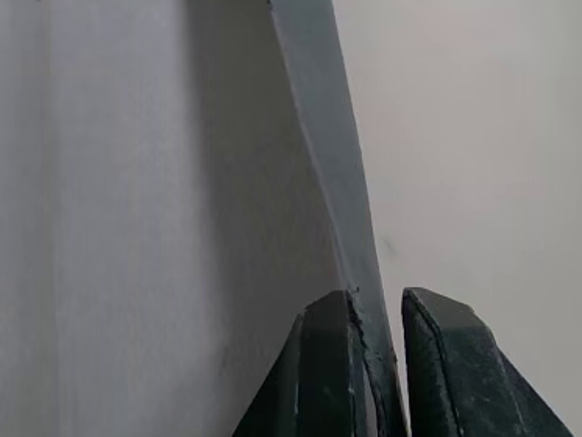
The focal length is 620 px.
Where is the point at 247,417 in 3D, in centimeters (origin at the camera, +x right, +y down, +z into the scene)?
(-0.5, 2.2, 6.8)

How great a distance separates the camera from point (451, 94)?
0.142 meters

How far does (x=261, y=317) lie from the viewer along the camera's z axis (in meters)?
0.108

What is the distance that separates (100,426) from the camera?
100 millimetres

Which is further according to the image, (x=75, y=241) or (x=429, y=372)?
(x=75, y=241)

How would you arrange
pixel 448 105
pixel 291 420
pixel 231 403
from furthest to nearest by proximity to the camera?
pixel 448 105 → pixel 231 403 → pixel 291 420

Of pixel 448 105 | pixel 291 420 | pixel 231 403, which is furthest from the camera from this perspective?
pixel 448 105

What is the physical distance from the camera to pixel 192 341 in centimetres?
10.7

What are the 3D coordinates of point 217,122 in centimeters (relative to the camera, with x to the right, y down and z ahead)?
(-1.5, -1.9, 12.6)

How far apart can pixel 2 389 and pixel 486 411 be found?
0.080 m

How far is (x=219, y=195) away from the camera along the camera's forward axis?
4.70 inches

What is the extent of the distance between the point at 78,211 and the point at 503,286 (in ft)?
0.284

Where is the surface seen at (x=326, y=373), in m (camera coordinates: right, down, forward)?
(0.004, 0.018, 0.072)

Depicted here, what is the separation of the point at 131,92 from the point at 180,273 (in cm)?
4.4

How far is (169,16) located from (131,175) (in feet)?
0.133

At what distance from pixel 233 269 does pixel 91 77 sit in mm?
56

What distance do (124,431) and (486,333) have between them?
61 mm

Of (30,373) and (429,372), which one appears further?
(30,373)

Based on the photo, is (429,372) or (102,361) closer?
(429,372)

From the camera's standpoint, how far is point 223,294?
0.111 meters

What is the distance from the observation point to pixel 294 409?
6.8 centimetres

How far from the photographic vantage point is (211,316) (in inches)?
4.28

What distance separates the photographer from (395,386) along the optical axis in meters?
0.082
